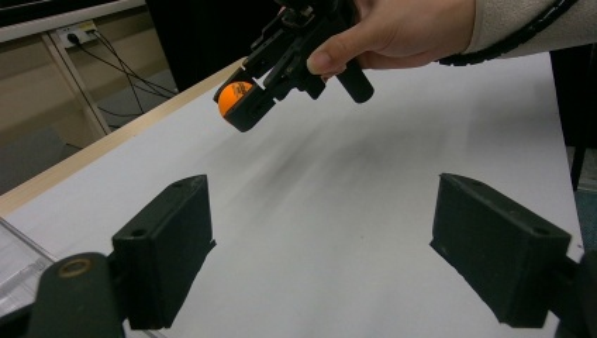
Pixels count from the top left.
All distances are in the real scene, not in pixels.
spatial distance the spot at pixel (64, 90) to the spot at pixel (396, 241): 143.4 cm.
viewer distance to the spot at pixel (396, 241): 24.4 cm.
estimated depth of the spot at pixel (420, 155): 32.9 cm.
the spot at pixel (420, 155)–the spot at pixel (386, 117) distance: 9.3 cm.
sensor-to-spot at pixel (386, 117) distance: 40.4 cm.
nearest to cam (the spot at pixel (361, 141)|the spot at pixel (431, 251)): The spot at pixel (431, 251).
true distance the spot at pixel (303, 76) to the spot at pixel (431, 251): 16.7 cm.
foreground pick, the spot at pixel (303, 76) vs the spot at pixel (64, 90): The spot at pixel (303, 76).
